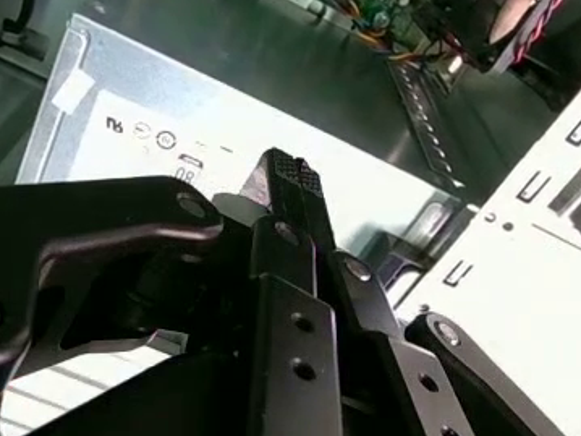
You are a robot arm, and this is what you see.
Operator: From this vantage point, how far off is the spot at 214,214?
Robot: ~115 millimetres.
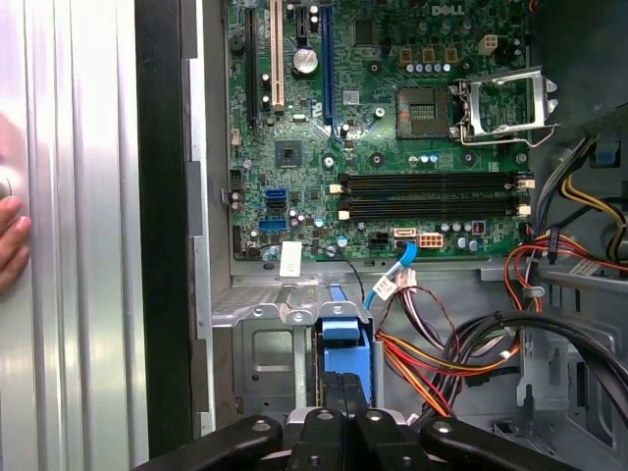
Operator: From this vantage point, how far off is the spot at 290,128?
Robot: ~317 millimetres.
